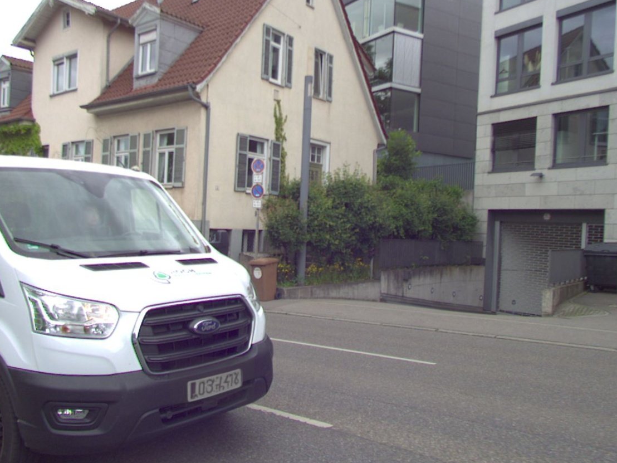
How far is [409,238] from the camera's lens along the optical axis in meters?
21.0

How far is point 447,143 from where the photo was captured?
1403 inches

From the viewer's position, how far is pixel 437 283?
21534mm

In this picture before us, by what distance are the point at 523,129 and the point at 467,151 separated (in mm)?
14265

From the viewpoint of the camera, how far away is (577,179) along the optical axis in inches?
820

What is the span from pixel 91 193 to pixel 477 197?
826 inches

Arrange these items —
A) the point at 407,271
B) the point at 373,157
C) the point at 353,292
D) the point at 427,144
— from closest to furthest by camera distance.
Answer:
the point at 353,292 < the point at 407,271 < the point at 373,157 < the point at 427,144

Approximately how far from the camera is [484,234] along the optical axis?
78.8ft

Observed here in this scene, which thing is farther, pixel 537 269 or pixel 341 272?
pixel 537 269

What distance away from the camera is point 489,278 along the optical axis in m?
24.0

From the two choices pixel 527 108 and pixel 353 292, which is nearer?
pixel 353 292

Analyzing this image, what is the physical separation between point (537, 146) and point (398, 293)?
11.3 metres

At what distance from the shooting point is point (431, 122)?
34.9m

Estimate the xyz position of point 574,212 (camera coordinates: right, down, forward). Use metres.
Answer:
(9.74, -0.69, 21.33)

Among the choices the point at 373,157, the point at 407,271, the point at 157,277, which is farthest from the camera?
the point at 373,157

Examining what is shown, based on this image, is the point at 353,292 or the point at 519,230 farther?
the point at 519,230

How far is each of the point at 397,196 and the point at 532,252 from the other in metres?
8.33

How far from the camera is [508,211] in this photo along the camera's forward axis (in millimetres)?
23596

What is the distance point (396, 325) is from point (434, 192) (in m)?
11.9

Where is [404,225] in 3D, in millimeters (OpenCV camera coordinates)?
(3355, -198, 19979)

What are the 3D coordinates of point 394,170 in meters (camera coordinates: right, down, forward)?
(4.11, -2.89, 27.24)

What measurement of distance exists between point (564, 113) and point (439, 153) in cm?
1397

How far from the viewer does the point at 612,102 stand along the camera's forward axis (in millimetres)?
19851
